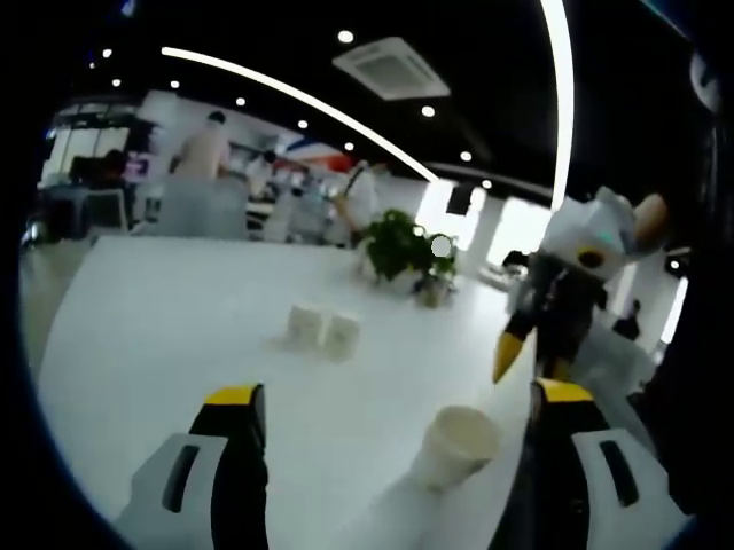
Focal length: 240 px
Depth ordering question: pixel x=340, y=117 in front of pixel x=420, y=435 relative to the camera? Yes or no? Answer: no
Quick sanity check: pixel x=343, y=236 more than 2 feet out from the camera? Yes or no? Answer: yes
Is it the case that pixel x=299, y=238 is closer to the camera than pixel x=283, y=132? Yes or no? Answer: yes
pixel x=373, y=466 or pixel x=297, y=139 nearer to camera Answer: pixel x=373, y=466
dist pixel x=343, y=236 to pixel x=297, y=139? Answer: 14.0 feet
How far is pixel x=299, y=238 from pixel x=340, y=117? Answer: 8.9 feet
